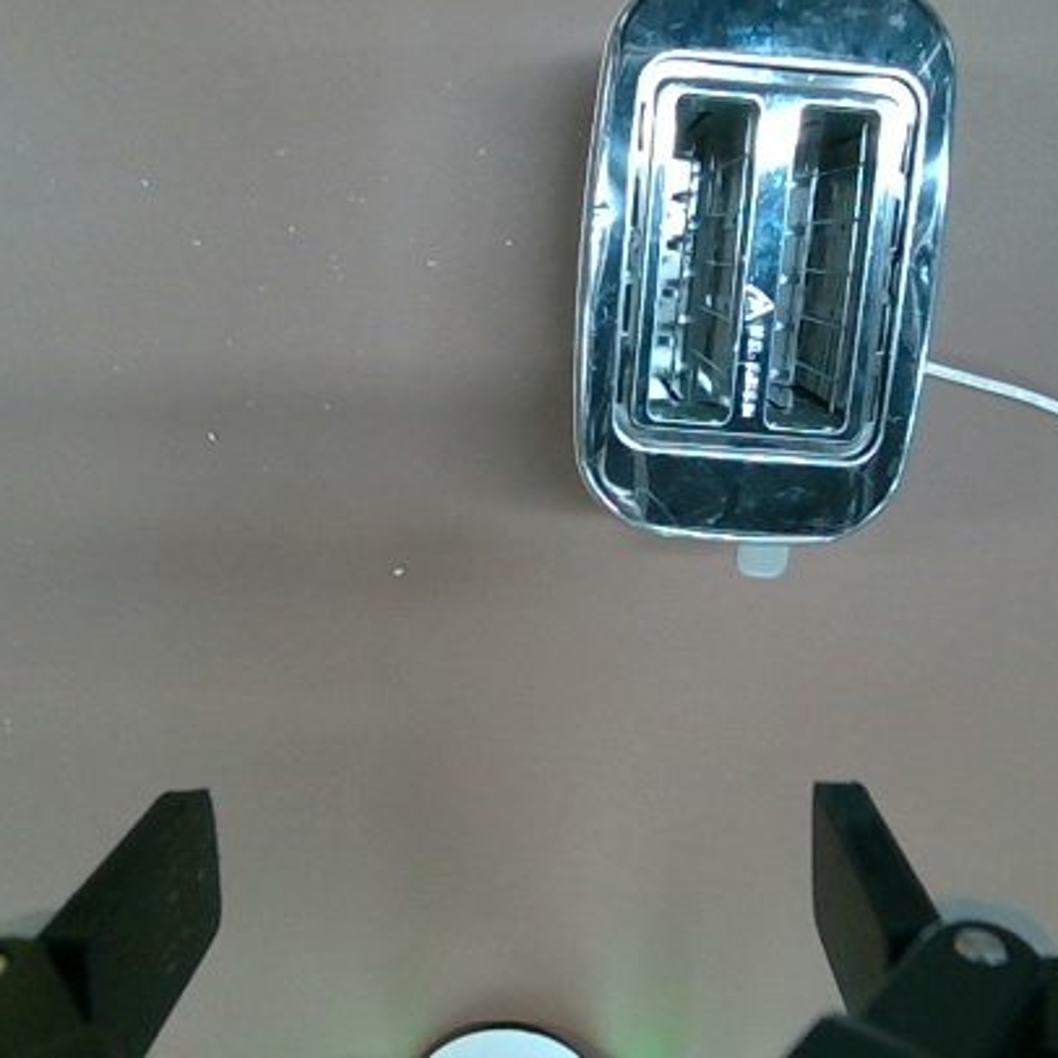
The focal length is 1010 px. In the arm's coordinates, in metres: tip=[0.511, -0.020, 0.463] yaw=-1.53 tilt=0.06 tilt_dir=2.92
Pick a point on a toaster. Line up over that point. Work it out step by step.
Toaster: pixel (764, 287)
Going straight down, the gripper lands at: (568, 406)
Offset right in the picture: about 0.088 m
Offset up in the picture: about 0.075 m
Picture right, in the arm's axes = (cos(yaw), sin(yaw)) = (cos(-1.53), sin(-1.53)) = (0.041, -0.999)
Picture up, in the arm's axes = (-sin(yaw), cos(yaw)) = (0.999, 0.041)
Move = offset right * picture right + offset up * picture up = 0.088 * (0.041, -0.999) + 0.075 * (0.999, 0.041) = (0.079, -0.085) m
New position = tip + move = (0.511, -0.020) + (0.079, -0.085) = (0.590, -0.105) m
Length of the move = sqrt(0.079^2 + (-0.085)^2) = 0.116 m
Lined up already (within 0.02 m)? 0.116 >= 0.02, so no
